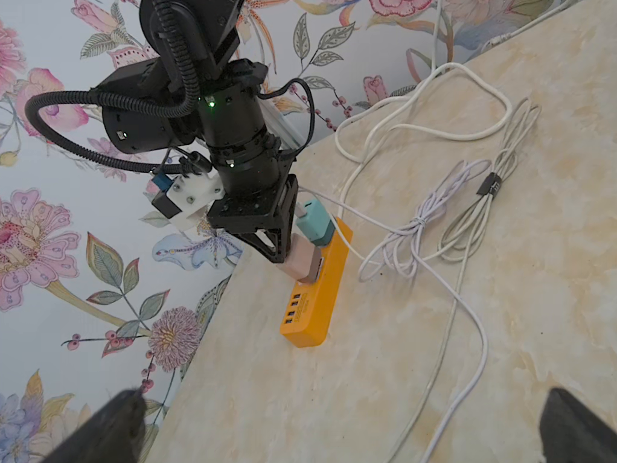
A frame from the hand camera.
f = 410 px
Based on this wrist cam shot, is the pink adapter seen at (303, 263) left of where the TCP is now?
yes
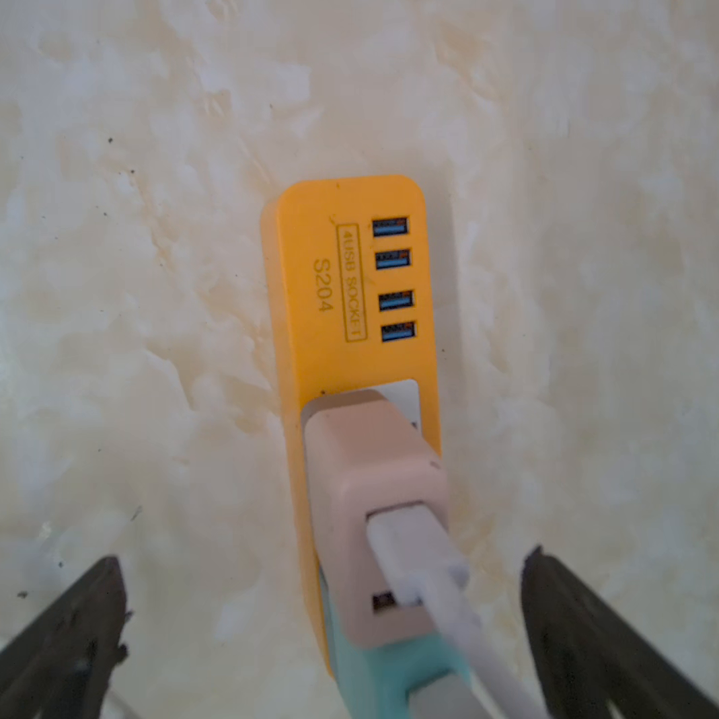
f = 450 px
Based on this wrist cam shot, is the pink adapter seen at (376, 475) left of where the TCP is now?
no
